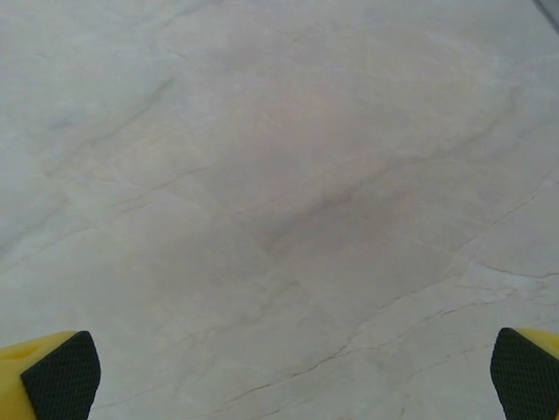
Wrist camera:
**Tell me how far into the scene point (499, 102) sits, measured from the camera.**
Around 0.23 metres.

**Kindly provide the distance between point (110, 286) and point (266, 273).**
I get 0.08 metres.

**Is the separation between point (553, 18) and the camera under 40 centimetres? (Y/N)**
Y

